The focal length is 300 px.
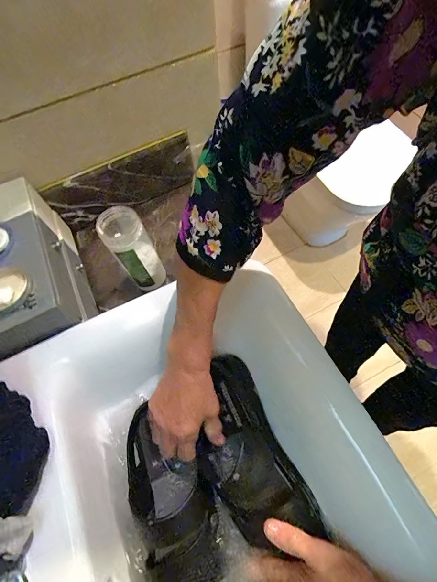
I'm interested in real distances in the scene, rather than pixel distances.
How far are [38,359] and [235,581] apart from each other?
0.33 metres

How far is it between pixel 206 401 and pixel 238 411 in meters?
0.06

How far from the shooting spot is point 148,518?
0.34 meters

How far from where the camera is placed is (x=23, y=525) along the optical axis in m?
0.27

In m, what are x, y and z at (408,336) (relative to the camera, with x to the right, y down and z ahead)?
(0.233, 0.056, 0.365)

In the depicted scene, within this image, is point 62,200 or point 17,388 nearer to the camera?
point 17,388

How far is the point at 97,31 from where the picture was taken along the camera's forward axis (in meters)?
0.35

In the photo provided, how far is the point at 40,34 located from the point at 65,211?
30.6cm

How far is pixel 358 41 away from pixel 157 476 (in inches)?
17.37

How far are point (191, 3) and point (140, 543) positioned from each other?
2.428ft

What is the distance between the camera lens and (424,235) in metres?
0.23

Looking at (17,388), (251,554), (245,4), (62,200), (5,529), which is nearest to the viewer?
(5,529)

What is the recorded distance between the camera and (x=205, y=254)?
0.27 meters

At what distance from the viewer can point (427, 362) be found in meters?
0.37

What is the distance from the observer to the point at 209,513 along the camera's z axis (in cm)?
33.9

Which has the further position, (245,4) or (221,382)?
(245,4)

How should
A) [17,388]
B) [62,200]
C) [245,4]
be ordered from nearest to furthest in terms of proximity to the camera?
[17,388] < [62,200] < [245,4]

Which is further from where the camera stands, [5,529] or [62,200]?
[62,200]

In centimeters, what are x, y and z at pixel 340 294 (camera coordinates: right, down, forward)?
(50.1, 1.5, 122.2)

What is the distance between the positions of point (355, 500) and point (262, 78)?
1.544ft

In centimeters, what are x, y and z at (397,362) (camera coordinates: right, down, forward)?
(64.0, 25.7, 105.9)

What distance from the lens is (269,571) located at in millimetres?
307

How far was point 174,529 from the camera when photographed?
1.099ft
